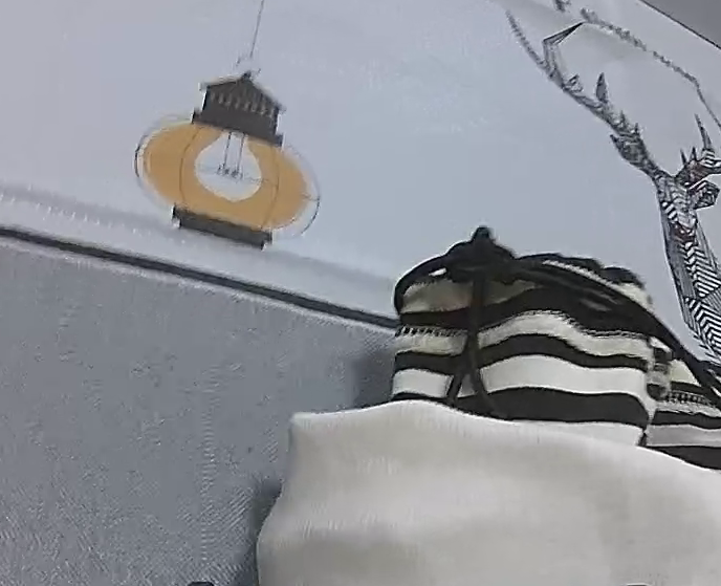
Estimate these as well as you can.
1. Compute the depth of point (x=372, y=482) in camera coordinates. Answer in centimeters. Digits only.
16.3
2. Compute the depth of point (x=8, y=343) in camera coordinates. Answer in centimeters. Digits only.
20.8
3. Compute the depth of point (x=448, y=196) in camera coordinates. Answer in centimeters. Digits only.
31.3
